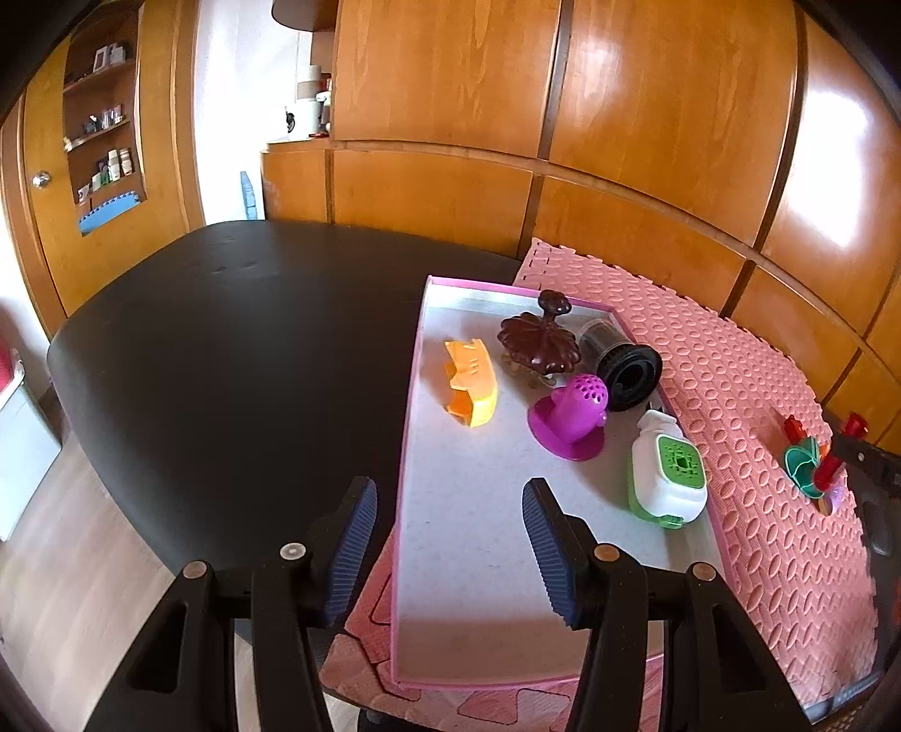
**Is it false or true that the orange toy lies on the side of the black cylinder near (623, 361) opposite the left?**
False.

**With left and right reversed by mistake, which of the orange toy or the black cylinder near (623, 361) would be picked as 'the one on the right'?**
The orange toy.

